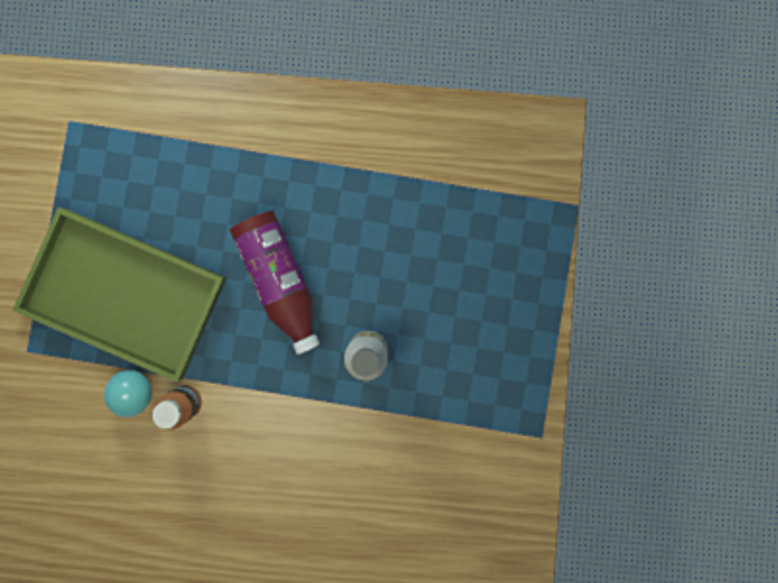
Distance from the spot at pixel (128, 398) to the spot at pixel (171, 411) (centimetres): 7
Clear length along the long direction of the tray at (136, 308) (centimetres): 21
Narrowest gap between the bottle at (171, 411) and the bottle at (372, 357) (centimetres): 19
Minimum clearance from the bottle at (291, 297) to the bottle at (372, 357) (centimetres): 3
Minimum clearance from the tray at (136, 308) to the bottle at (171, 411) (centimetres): 1
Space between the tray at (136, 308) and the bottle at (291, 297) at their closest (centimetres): 3
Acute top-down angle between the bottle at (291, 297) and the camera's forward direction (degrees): 27
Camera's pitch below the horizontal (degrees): 88
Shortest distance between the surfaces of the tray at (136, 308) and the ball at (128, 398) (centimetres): 1
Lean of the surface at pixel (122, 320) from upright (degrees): 90
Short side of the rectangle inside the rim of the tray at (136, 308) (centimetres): 13
